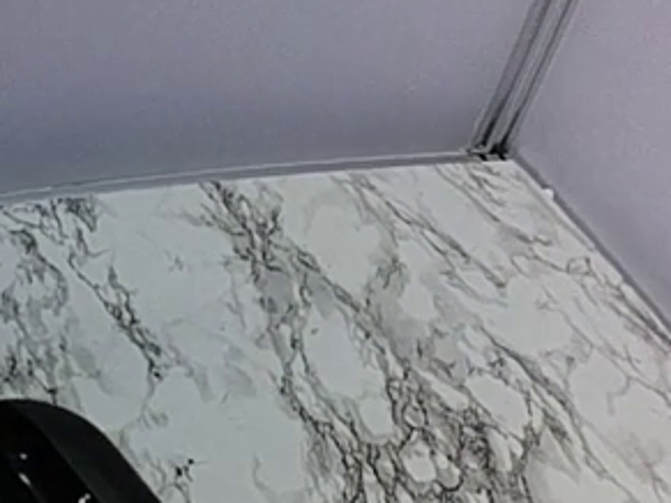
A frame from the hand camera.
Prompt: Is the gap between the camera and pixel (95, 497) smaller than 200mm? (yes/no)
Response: yes

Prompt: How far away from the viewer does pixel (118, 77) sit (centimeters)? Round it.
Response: approximately 61cm

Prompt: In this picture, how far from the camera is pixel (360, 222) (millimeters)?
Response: approximately 664mm

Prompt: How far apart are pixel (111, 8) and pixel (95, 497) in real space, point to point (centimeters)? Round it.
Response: approximately 52cm

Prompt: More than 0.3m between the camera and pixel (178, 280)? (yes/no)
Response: yes

